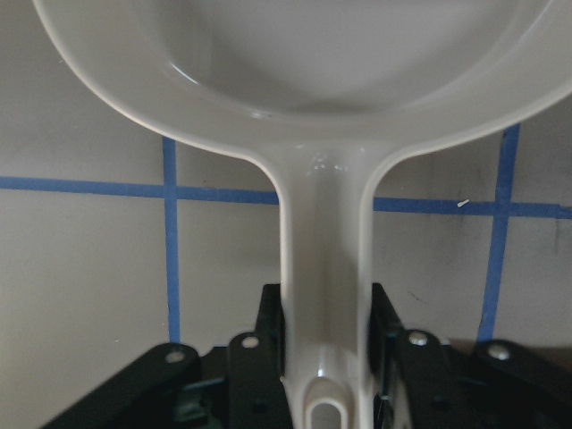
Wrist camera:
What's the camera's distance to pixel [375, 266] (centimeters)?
It's roughly 28.3 centimetres from the lens.
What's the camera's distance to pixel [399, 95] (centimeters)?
It's roughly 18.2 centimetres from the lens.
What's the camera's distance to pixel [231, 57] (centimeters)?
It's roughly 18.7 centimetres from the lens.
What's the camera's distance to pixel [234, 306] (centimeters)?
It's roughly 29.2 centimetres from the lens.
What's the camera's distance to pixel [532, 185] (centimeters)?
It's roughly 27.0 centimetres from the lens.
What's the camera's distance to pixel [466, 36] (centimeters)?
It's roughly 17.6 centimetres from the lens.
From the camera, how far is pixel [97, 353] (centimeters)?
I'd estimate 31.2 centimetres.
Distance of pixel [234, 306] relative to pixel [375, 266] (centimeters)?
My estimate is 10.2 centimetres.
